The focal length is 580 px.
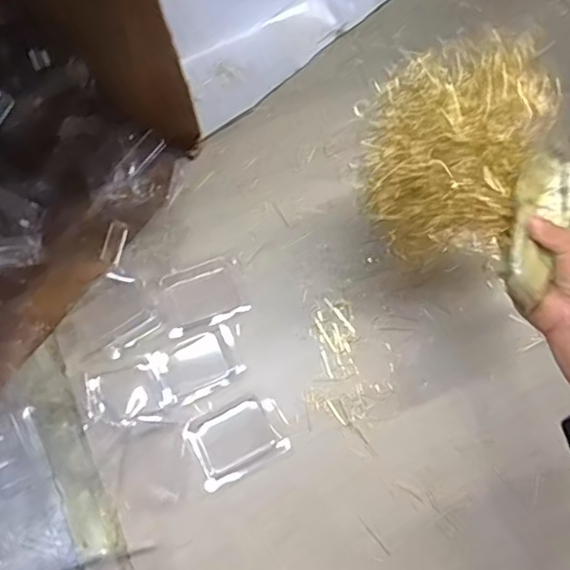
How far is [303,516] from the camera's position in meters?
0.561

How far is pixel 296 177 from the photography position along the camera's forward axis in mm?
663

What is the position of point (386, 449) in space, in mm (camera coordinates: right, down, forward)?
(101, 164, 576)

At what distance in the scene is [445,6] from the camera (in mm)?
720

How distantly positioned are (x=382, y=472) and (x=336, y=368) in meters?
0.111

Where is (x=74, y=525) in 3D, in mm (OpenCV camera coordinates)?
(-207, 237, 571)

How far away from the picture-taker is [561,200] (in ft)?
1.599

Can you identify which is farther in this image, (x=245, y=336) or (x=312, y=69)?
(x=312, y=69)

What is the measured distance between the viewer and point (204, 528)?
0.558 m

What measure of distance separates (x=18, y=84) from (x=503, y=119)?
46.0 cm

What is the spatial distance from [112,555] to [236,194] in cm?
39.3

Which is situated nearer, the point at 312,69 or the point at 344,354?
the point at 344,354

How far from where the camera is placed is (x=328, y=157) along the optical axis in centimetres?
66.7

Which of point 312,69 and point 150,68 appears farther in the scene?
point 312,69

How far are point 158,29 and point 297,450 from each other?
408mm

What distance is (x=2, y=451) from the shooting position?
1.866 feet

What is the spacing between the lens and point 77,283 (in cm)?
63.4

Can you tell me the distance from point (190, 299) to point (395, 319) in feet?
0.718

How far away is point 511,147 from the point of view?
0.439m

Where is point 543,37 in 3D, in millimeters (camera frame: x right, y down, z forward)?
(315, -302, 704)
